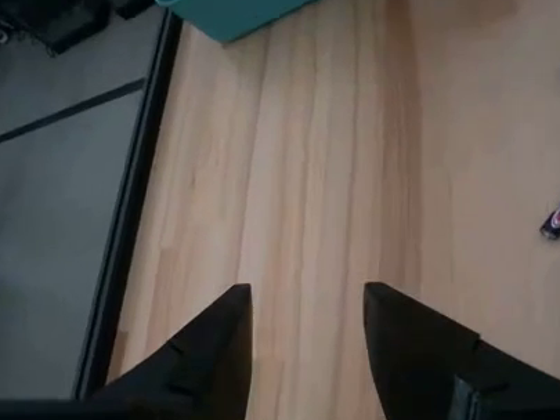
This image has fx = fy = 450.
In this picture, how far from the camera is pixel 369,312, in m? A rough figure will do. roughly 0.10m
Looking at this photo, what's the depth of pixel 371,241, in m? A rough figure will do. roughly 0.30m
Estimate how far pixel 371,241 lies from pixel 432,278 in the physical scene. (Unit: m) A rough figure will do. roughly 0.05m
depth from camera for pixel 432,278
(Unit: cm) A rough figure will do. roughly 27cm
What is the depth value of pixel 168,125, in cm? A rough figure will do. roughly 47cm
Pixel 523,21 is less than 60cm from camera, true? yes
